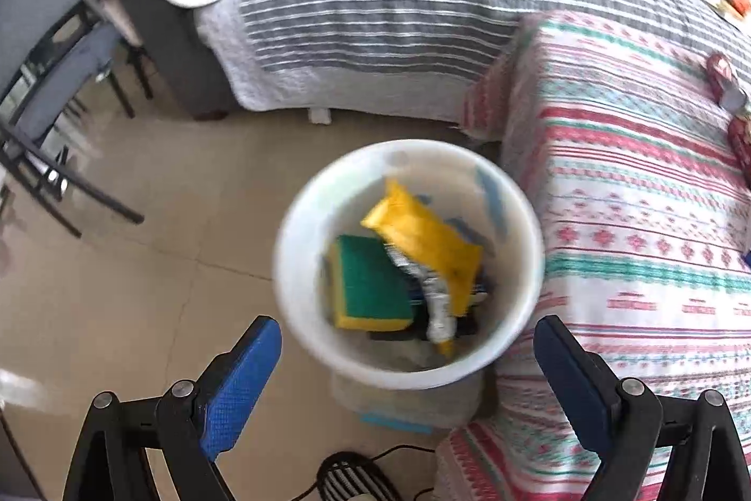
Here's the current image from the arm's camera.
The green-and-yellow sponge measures 6 cm across.
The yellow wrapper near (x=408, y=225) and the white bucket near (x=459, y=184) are 5 cm apart.
